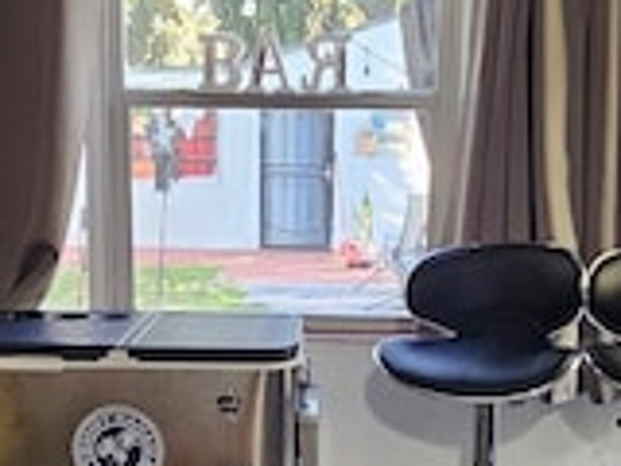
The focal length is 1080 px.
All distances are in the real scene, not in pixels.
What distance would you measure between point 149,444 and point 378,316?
82cm

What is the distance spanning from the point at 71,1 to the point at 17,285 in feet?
2.48

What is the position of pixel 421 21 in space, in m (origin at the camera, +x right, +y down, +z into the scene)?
(0.30, -0.57, 2.97)

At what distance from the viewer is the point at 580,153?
2799 mm

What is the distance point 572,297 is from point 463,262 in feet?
0.86

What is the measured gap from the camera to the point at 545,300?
8.19 ft

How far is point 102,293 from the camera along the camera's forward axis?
3.09 m

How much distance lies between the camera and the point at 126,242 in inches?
121

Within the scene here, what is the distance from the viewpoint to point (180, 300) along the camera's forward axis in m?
3.11

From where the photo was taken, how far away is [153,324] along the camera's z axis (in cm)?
273

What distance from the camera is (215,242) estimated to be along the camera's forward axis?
3.08 metres

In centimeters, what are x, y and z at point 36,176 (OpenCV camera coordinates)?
(-72, -14, 285)

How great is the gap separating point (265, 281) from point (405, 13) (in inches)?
33.0

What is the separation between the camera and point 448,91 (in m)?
2.96

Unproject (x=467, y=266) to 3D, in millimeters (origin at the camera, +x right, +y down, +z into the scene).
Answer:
(365, 80, 2507)

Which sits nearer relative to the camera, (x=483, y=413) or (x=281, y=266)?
(x=483, y=413)

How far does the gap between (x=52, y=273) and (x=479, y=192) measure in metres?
1.15

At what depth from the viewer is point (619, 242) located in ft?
9.24

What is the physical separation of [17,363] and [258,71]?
1.04 metres

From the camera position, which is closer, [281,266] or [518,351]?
[518,351]

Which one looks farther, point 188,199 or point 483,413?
point 188,199
